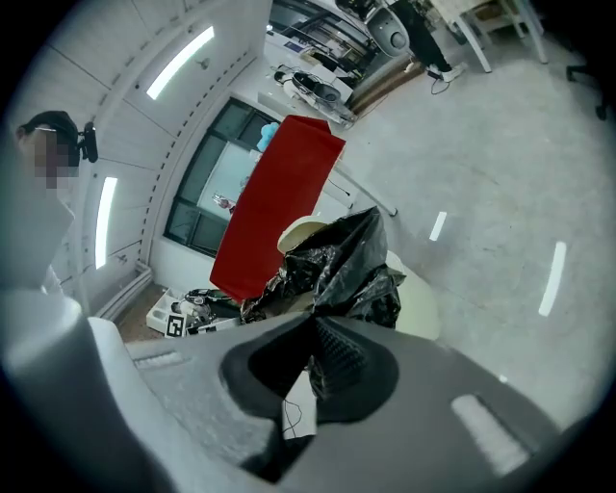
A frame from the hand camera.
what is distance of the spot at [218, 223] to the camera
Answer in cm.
311.5 cm
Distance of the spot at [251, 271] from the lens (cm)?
62.0 cm
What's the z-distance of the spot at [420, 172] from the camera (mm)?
746 mm
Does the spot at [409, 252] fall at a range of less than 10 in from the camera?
no
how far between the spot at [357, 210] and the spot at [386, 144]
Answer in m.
0.754 m
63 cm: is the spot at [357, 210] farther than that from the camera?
yes
